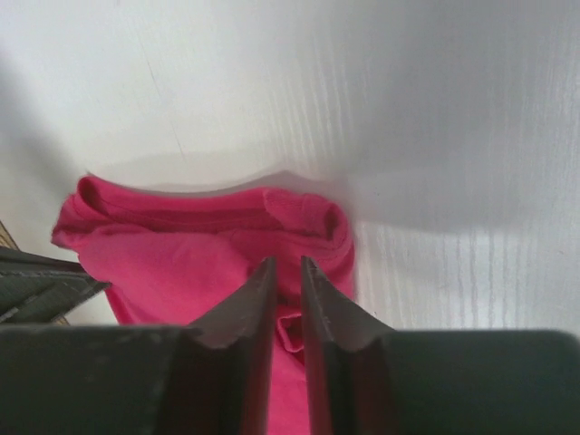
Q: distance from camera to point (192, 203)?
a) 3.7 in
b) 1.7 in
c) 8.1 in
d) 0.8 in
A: c) 8.1 in
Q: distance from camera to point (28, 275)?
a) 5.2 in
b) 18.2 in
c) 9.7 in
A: c) 9.7 in
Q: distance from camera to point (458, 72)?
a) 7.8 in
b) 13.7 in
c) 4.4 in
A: c) 4.4 in
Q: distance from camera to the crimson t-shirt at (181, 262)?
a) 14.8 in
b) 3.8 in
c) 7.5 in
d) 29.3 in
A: c) 7.5 in
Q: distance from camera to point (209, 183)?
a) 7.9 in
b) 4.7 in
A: a) 7.9 in
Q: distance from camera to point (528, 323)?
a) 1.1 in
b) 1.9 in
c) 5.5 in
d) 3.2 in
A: c) 5.5 in
